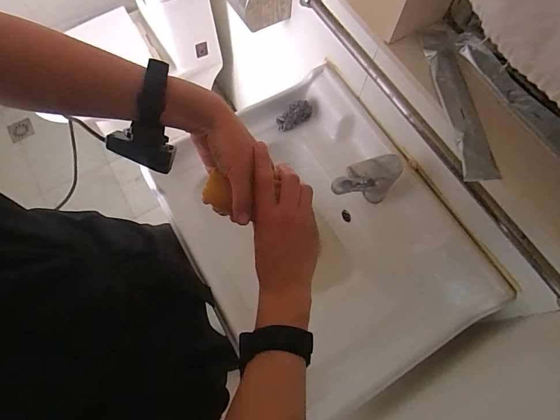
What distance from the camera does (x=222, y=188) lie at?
0.42m

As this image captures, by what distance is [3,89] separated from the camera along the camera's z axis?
321 mm

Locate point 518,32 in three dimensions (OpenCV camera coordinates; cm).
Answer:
(21.0, -15.6, 32.1)

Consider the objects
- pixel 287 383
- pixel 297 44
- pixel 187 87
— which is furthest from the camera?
pixel 297 44

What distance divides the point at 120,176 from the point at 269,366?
138.7cm

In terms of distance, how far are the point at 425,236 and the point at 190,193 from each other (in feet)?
1.61

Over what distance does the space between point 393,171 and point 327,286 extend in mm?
283

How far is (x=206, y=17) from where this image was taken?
111.0cm

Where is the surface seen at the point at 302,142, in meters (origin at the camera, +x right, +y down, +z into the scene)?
(0.051, -0.151, 0.816)

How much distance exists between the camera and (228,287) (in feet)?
2.29

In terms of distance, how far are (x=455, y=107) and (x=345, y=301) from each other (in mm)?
441

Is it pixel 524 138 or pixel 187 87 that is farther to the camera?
pixel 524 138

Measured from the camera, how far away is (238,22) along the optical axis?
1190mm

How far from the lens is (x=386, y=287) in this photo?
73.5 centimetres

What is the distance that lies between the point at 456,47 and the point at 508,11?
5.56 inches

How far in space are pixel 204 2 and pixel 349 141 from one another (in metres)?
0.66

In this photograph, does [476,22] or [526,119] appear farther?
[476,22]

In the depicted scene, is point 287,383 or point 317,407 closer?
point 287,383

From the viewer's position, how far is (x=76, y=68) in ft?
1.10

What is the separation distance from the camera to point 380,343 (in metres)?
0.67

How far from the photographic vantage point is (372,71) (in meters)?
0.55

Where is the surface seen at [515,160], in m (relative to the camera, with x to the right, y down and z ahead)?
(0.287, -0.061, 0.447)

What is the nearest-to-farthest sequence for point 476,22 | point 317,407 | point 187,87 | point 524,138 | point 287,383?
point 287,383 → point 187,87 → point 524,138 → point 476,22 → point 317,407
